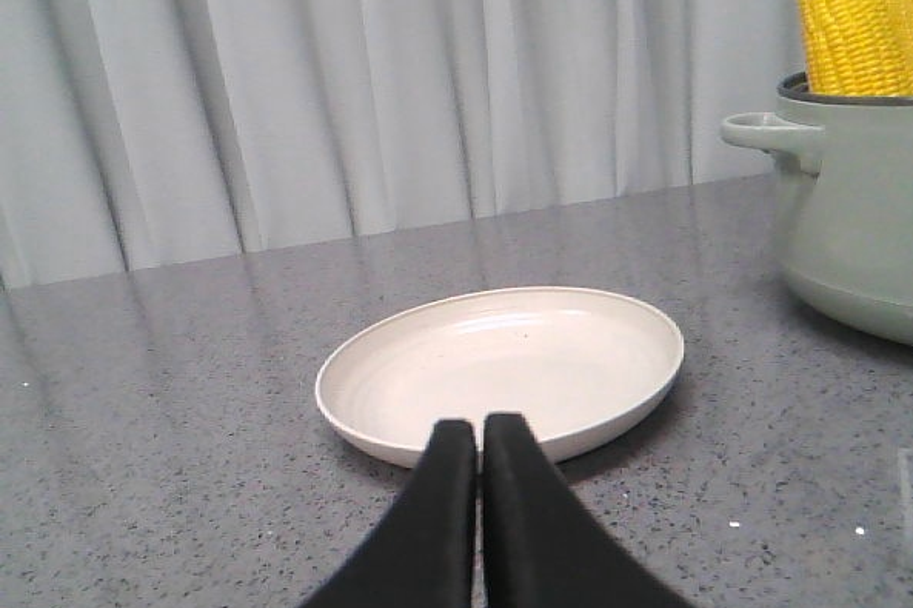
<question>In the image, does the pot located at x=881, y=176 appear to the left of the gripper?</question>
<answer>no</answer>
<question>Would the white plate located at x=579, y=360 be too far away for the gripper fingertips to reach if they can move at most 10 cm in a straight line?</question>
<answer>yes</answer>
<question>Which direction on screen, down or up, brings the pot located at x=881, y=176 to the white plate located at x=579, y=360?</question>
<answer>down</answer>
